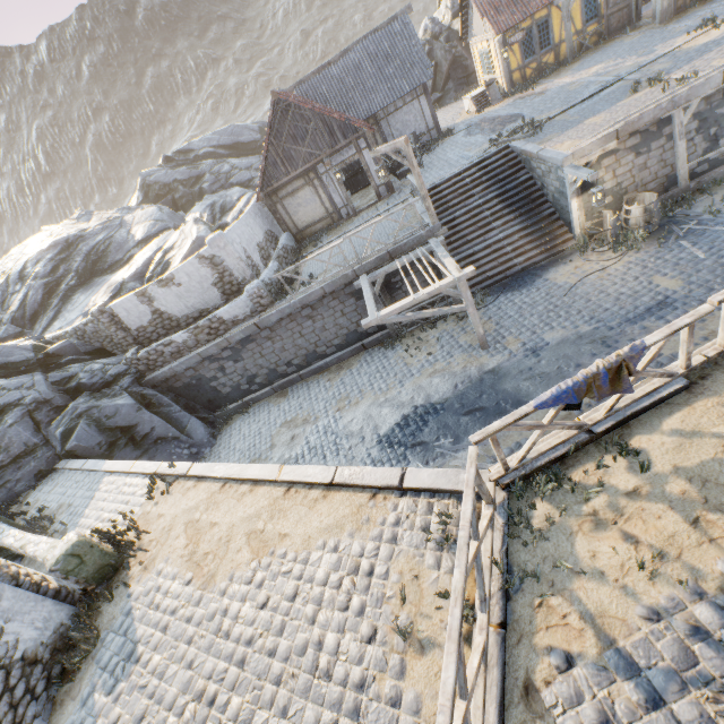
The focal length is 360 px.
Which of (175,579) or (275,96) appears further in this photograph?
(275,96)

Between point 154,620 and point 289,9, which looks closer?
point 154,620

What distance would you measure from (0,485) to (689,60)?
95.4 ft

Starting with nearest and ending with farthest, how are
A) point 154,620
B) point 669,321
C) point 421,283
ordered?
point 154,620 < point 669,321 < point 421,283

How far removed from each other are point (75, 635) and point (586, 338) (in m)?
13.9

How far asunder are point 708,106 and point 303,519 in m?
17.4

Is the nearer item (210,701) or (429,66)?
(210,701)

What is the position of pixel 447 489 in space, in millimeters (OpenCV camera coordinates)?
(1323, 1971, 5605)

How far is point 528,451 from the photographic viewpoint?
205 inches

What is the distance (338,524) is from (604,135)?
47.0ft

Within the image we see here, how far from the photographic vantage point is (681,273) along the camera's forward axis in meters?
10.7

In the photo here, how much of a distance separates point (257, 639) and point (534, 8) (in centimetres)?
2768

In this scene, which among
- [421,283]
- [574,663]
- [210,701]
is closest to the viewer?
[574,663]

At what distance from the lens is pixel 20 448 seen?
43.3 feet

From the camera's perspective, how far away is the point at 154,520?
28.3ft

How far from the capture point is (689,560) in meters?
3.90

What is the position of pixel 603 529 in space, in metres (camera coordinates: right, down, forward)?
(2.96, 2.06, 4.44)

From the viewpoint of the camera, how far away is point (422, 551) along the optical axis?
5.25m

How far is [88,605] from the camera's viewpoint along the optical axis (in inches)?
300

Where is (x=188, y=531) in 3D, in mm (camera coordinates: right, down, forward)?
(-3761, 3663, 7840)

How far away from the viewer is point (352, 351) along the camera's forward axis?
1539 cm

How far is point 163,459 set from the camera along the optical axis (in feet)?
47.9

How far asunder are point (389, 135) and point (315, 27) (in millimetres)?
74510
